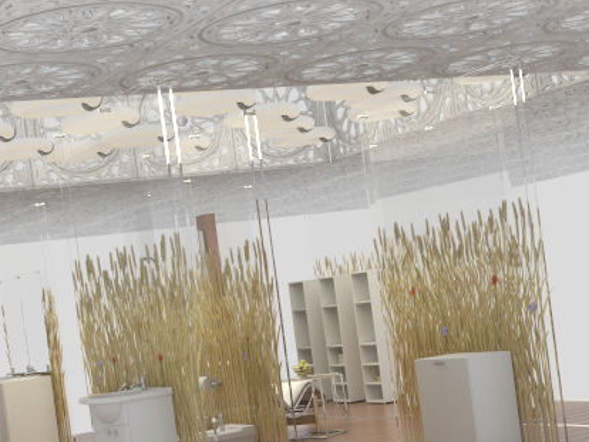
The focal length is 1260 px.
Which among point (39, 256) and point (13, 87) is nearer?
point (13, 87)

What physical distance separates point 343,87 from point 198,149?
6.45 ft

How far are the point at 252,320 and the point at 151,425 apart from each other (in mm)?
1944

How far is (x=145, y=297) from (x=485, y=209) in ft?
8.28

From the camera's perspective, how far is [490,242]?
869cm

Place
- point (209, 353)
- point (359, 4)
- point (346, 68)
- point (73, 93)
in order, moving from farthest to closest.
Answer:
point (209, 353) → point (346, 68) → point (73, 93) → point (359, 4)

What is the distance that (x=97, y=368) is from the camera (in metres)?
8.35

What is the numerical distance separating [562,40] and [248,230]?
8.30 feet

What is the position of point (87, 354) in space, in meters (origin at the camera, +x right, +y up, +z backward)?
(-1.41, -0.91, -8.48)

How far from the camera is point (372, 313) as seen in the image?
46.9 ft

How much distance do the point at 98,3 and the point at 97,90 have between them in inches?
87.7

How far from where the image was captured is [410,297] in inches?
375

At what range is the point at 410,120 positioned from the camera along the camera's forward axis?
9366 mm

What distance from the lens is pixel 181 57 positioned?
7723mm

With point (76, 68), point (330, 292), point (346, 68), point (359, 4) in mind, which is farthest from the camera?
point (330, 292)

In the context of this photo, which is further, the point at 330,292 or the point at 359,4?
the point at 330,292

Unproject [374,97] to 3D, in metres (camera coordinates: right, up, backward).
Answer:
(0.72, 1.12, -11.89)

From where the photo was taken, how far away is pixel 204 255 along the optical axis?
9636 millimetres

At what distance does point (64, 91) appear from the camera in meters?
8.21

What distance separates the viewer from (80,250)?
8423 millimetres

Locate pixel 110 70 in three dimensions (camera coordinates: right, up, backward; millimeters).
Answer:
(-1132, 925, -7782)

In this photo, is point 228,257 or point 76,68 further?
point 228,257

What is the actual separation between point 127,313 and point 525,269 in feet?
8.56
